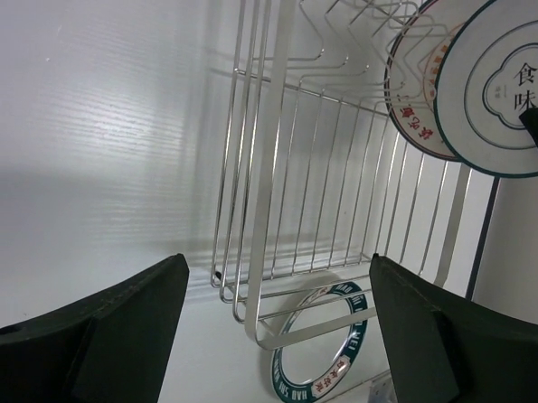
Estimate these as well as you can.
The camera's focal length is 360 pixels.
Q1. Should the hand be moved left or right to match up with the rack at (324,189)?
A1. Right.

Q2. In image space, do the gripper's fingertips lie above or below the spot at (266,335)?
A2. Above.

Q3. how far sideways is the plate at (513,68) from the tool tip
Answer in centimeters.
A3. 22.0 cm to the right.

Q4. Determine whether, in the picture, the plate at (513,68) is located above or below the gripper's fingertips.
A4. Above.

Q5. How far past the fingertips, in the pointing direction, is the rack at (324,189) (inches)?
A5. Approximately 8.5 in.

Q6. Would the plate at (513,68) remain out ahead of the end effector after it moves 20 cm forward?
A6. Yes.

